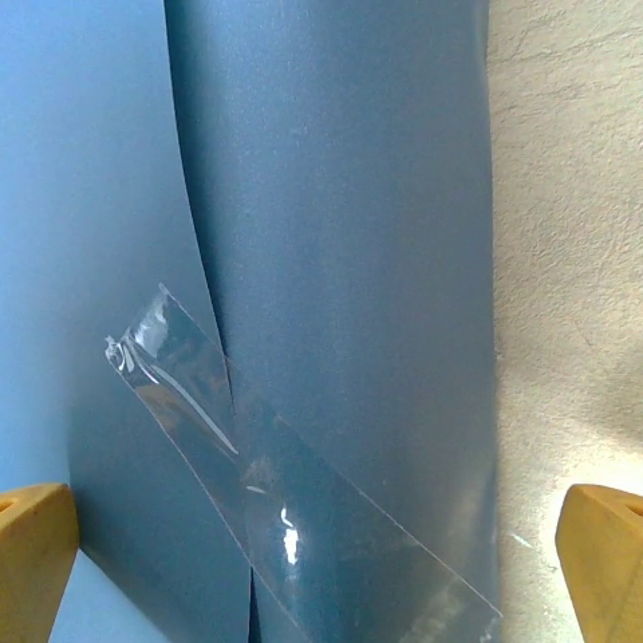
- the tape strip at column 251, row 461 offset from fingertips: Left: 1 cm; up: 2 cm; back: 1 cm.
